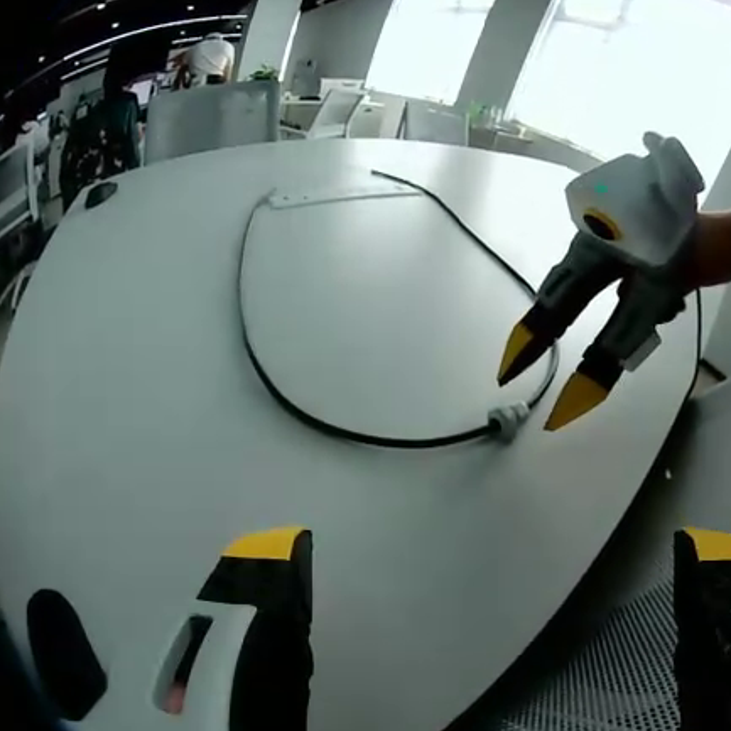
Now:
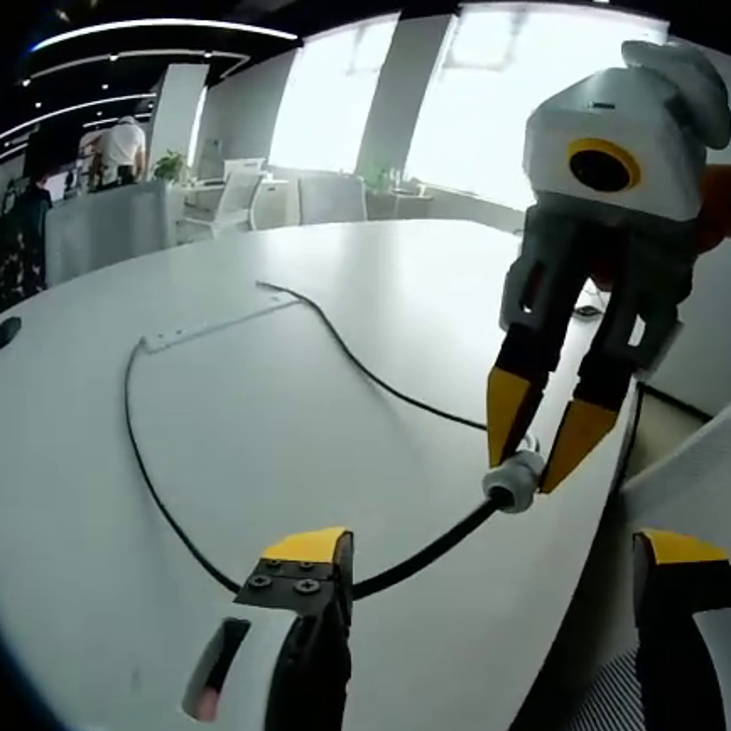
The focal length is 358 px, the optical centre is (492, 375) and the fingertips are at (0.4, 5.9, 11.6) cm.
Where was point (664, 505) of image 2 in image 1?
[730, 417]
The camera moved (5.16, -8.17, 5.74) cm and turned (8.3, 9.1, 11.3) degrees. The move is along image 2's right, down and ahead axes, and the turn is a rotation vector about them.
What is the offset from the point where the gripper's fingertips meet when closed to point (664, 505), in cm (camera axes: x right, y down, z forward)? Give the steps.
Match in image 1: (730, 417)
Lens distortion: too large to triangulate
Depth ≈ 30.6 cm
Right of the camera ≈ 16.9 cm
Down from the camera ≈ 12.8 cm
From the fingertips = (right, down, depth) - fingertips = (16.9, 12.8, 30.6) - (0.4, 5.9, 11.6) = (16.5, 6.9, 19.0) cm
Between the fingers? no
